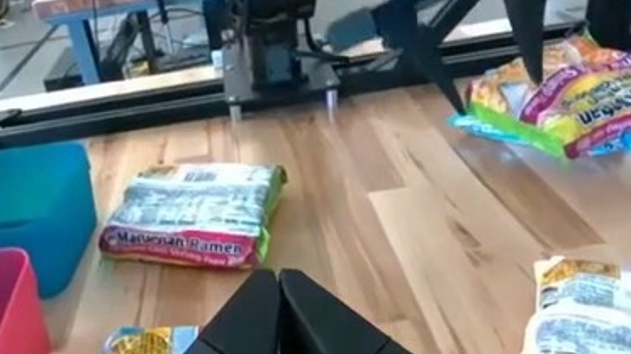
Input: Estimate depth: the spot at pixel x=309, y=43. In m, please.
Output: The z-distance from the camera to the spot at pixel x=309, y=43 is 0.636 metres.
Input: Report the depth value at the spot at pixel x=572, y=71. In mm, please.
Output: Measured from the camera, the spot at pixel x=572, y=71 is 456 millimetres away.
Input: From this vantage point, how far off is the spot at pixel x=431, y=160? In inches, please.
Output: From the lens, the spot at pixel x=431, y=160 is about 19.4 inches away.
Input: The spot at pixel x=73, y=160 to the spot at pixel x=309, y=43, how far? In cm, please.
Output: The Euclidean distance from the spot at pixel x=73, y=160 to the spot at pixel x=309, y=43 measures 31.3 centimetres.
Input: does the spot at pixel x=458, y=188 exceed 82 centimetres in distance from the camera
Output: nope
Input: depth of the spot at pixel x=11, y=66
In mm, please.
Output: Relative to the camera, the spot at pixel x=11, y=66 sits at a depth of 3688 millimetres.
